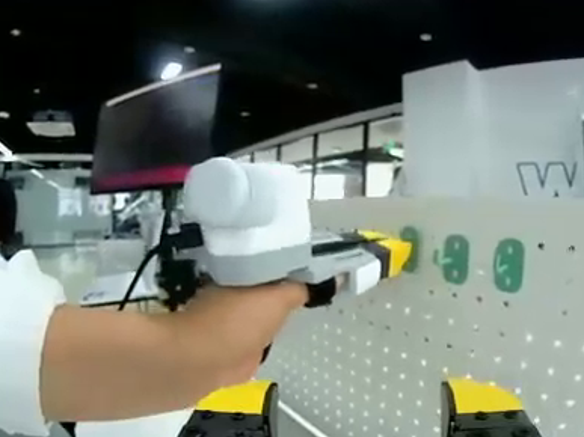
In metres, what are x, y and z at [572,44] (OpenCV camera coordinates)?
(2.176, -1.532, 1.562)

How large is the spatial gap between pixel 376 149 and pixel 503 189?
6.443ft

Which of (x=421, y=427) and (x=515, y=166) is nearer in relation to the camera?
(x=421, y=427)

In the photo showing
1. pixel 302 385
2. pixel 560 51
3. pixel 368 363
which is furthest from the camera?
pixel 560 51

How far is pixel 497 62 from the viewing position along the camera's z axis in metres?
2.209

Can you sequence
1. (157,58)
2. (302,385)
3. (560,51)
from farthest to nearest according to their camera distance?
(157,58) > (560,51) > (302,385)

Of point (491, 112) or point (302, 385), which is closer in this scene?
point (302, 385)

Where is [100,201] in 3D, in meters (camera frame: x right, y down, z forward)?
(-3.184, -0.316, 4.576)

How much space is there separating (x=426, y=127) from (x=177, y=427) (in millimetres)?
2966

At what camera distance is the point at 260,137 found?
5517 millimetres

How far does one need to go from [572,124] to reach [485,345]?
2.683 m

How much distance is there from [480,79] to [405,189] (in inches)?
52.46

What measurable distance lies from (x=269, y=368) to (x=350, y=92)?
11.814 ft

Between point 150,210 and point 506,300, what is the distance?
494.6 cm

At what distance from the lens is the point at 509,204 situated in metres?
0.214

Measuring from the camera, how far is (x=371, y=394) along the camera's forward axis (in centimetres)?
33.7

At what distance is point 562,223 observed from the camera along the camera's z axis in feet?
0.575

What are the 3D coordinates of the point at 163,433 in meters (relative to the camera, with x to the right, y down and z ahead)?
(-0.235, 0.344, 0.414)

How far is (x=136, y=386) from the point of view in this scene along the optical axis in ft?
0.493

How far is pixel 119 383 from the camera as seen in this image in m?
0.145

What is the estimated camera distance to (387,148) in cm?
387.4

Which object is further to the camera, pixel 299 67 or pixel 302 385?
pixel 299 67

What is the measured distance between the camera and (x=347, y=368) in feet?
1.221
